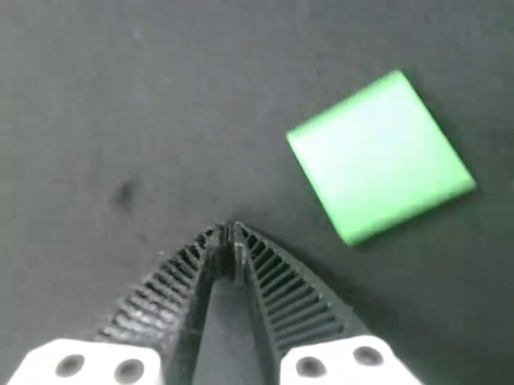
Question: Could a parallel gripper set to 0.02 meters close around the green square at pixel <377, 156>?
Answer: No.

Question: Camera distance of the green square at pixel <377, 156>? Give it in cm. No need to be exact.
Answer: 12 centimeters.

